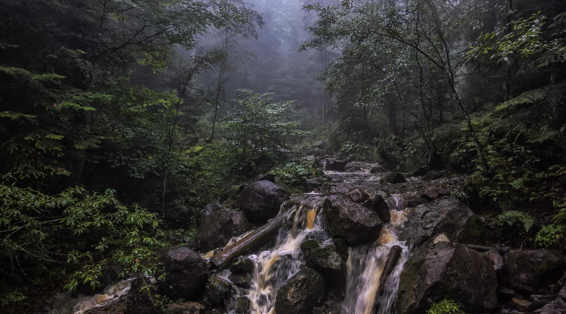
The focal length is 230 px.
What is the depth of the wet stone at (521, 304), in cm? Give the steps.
Edge pixels: (511, 301), (530, 305)
Real span ≈ 29.3 cm
Apparent span = √((530 - 511)² + (305 - 301)²) = 19 px
Distance from the camera = focal length × real span / apparent span = 230 × 29.3 / 19 = 354.7 cm
